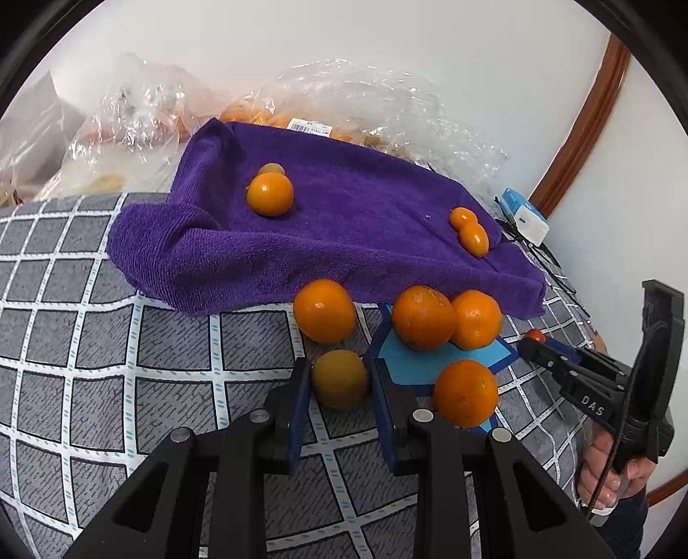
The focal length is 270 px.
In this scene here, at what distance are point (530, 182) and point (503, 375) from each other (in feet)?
2.112

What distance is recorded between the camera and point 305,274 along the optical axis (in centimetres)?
13.3

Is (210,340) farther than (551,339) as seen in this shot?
No

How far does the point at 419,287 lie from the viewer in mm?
157

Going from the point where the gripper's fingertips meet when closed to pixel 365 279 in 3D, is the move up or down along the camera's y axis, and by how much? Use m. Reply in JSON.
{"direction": "up", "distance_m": 0.045}

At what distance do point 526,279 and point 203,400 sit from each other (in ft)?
0.891

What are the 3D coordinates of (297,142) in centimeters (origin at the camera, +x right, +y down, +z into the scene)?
(-4.7, -17.1, 25.1)

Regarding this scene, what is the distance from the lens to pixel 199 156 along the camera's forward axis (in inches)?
6.11

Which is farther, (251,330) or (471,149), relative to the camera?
(471,149)

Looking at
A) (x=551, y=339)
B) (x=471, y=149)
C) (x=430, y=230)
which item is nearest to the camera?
(x=551, y=339)

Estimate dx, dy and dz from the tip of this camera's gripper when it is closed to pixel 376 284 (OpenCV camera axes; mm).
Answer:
(21, -43, 21)

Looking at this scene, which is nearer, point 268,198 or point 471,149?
point 268,198

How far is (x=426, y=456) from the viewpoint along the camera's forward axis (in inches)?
2.45

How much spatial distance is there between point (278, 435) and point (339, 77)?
0.415m

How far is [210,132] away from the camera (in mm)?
170

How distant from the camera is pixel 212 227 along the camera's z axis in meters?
0.116

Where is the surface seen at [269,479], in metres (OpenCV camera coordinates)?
(-0.029, 0.074, 0.087)

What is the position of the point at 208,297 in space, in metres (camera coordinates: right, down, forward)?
(-0.062, 0.000, 0.115)

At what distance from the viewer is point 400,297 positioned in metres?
0.155

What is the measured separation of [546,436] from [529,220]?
17.62 inches

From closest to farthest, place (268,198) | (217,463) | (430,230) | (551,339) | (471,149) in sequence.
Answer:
(217,463) → (268,198) → (551,339) → (430,230) → (471,149)

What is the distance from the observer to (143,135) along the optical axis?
0.170m

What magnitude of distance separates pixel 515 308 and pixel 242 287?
24.6 cm

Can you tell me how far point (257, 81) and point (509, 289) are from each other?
44.7 centimetres

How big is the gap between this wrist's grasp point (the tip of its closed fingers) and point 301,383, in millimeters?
36

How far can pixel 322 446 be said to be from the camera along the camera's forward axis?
0.103 meters

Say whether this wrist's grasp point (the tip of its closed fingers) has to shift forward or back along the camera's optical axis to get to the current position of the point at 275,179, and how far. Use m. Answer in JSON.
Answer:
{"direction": "forward", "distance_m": 0.038}
